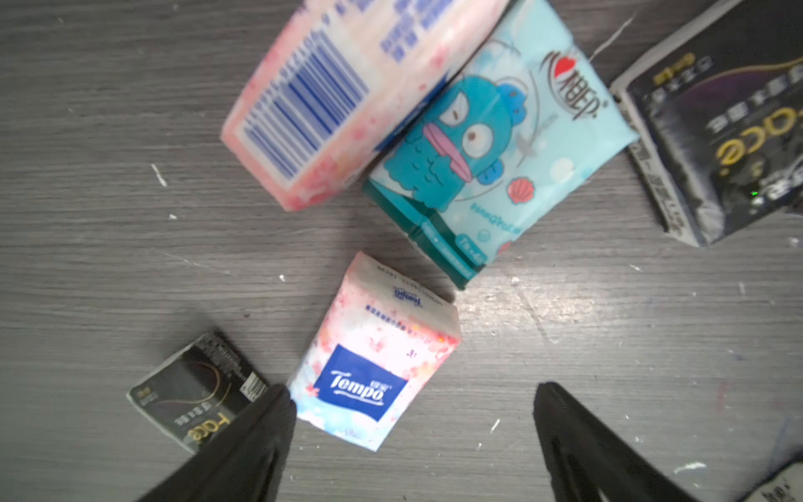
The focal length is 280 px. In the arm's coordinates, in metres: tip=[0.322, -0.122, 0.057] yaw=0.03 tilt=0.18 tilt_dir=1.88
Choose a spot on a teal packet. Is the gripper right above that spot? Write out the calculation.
Teal packet: pixel (522, 126)
Going straight down, the gripper lands at: (409, 373)
Gap right in the image ≈ 0.033 m
Gap up in the image ≈ 0.082 m
Image right, in the arm's axes = (cos(yaw), sin(yaw)) = (cos(0.03), sin(0.03)) = (1.000, 0.030)
Image up, in the arm's axes = (-sin(yaw), cos(yaw)) = (-0.030, 1.000)
Move = gap right × image right + gap up × image up = 0.033 × (1.000, 0.030) + 0.082 × (-0.030, 1.000) = (0.031, 0.083) m
Target = tip + move = (0.322, -0.122) + (0.031, 0.083) = (0.353, -0.039) m
Length of the move = √(0.031² + 0.083²) = 0.089 m
Lined up (within 0.02 m)? 0.089 ≥ 0.02, so no
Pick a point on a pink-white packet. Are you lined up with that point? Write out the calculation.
Pink-white packet: pixel (361, 60)
Going straight down, the gripper lands at: (409, 373)
Gap right in the image ≈ -0.009 m
Gap up in the image ≈ 0.093 m
Image right, in the arm's axes = (cos(yaw), sin(yaw)) = (cos(0.03), sin(0.03)) = (1.000, 0.030)
Image up, in the arm's axes = (-sin(yaw), cos(yaw)) = (-0.030, 1.000)
Move = gap right × image right + gap up × image up = -0.009 × (1.000, 0.030) + 0.093 × (-0.030, 1.000) = (-0.012, 0.093) m
Target = tip + move = (0.322, -0.122) + (-0.012, 0.093) = (0.310, -0.029) m
Length of the move = √((-0.012)² + 0.093²) = 0.094 m
Lined up (within 0.02 m)? 0.094 ≥ 0.02, so no
